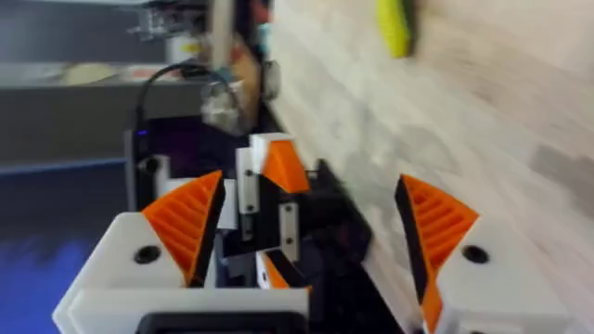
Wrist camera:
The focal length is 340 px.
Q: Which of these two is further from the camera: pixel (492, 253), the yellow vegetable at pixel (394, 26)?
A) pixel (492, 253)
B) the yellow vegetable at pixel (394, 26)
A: B) the yellow vegetable at pixel (394, 26)
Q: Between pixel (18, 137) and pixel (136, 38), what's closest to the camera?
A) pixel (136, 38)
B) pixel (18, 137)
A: B) pixel (18, 137)
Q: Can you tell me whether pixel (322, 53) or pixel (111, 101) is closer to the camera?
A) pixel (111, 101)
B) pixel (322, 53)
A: B) pixel (322, 53)
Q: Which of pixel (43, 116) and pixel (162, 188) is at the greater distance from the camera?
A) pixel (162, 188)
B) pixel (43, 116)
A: B) pixel (43, 116)
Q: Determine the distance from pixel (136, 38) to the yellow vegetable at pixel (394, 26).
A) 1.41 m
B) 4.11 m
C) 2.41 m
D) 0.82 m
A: B) 4.11 m
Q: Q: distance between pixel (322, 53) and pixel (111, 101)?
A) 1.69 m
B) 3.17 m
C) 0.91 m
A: B) 3.17 m
